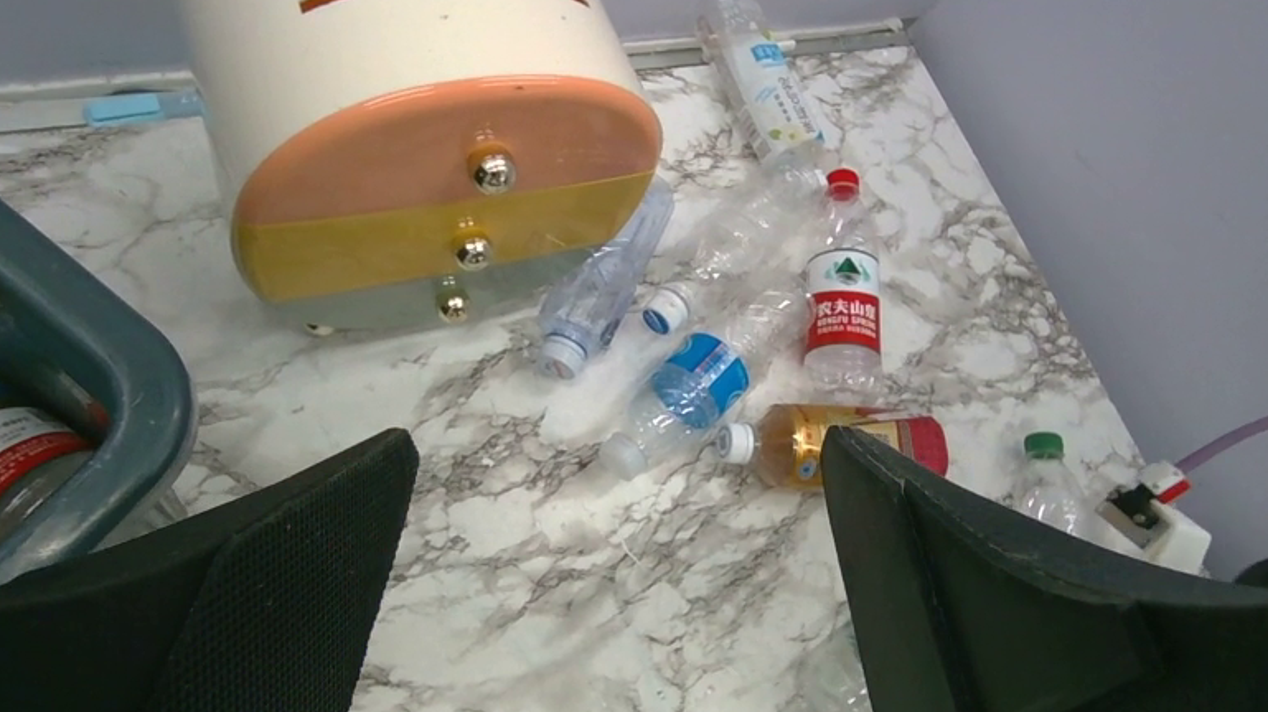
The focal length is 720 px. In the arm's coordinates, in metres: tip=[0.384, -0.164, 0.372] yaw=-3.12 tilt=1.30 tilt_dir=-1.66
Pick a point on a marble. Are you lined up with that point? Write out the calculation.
Marble: pixel (607, 608)
Going straight down, the gripper lands at: (436, 586)
Gap right in the image ≈ 0.116 m
Gap up in the image ≈ -0.012 m
Image right, in the arm's axes = (cos(yaw), sin(yaw)) = (cos(-3.12), sin(-3.12)) = (-1.000, -0.022)
Image up, in the arm's axes = (-sin(yaw), cos(yaw)) = (0.022, -1.000)
Move = gap right × image right + gap up × image up = 0.116 × (-1.000, -0.022) + (-0.012) × (0.022, -1.000) = (-0.116, 0.009) m
Target = tip + move = (0.384, -0.164) + (-0.116, 0.009) = (0.268, -0.155) m
Distance to move = √((-0.116)² + 0.009²) = 0.116 m
Lined up (within 0.02 m)? 0.116 ≥ 0.02, so no
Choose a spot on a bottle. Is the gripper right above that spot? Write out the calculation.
Bottle: pixel (774, 444)
Going straight down, the gripper lands at: (436, 586)
Gap right in the image ≈ 0.227 m
Gap up in the image ≈ 0.102 m
Image right, in the arm's axes = (cos(yaw), sin(yaw)) = (cos(-3.12), sin(-3.12)) = (-1.000, -0.022)
Image up, in the arm's axes = (-sin(yaw), cos(yaw)) = (0.022, -1.000)
Move = gap right × image right + gap up × image up = 0.227 × (-1.000, -0.022) + 0.102 × (0.022, -1.000) = (-0.225, -0.107) m
Target = tip + move = (0.384, -0.164) + (-0.225, -0.107) = (0.159, -0.271) m
Distance to move = √((-0.225)² + (-0.107)²) = 0.249 m
Lined up (within 0.02 m)? 0.249 ≥ 0.02, so no
